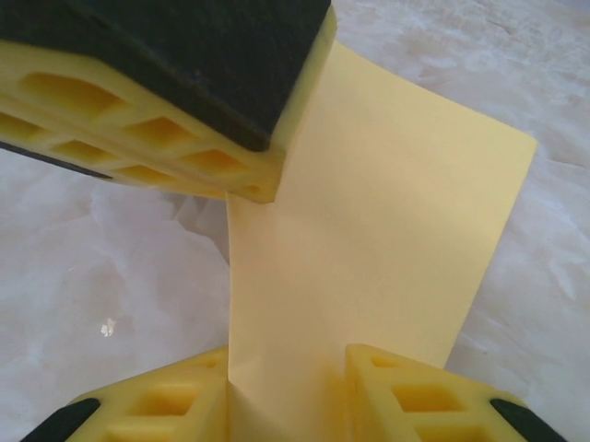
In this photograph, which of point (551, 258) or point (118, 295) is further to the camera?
point (551, 258)

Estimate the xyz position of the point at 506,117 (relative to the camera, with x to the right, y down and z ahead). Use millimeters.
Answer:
(135, -69, 230)

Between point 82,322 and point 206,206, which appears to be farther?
point 206,206

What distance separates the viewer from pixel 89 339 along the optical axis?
0.377 feet

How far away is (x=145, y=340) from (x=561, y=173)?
0.224 m

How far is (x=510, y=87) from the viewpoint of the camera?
0.254 metres

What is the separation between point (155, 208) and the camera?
150 mm

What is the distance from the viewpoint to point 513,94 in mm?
249

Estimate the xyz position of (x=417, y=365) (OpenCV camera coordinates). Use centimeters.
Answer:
(2.6, 3.0, 7.6)

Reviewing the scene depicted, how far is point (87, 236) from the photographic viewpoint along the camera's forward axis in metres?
0.138

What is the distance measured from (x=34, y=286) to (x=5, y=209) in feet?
0.131

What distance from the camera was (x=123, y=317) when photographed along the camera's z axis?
0.121m

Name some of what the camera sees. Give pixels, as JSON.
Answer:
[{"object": "sheet", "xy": [369, 221]}]

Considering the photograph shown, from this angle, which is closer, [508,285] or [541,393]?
[541,393]

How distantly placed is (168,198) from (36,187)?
0.053 meters

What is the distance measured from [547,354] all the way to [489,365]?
0.025m

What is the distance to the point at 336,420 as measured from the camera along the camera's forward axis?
0.100 meters

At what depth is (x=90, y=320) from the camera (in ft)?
0.389
